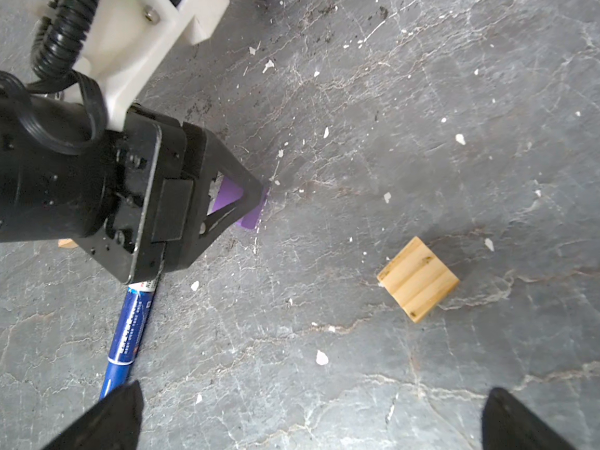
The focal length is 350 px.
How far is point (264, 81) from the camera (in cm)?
27.3
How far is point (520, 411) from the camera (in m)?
0.08
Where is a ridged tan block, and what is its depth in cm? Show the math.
Location: (417, 278)
Edges: (396, 299), (438, 259)
Apparent span = √((438 - 396)² + (299 - 259)²) = 58 px
True span ≈ 2.9 cm
Distance from the camera = focal length × true span / apparent span = 350 × 2.9 / 58 = 17.5 cm
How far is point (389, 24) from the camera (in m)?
0.23
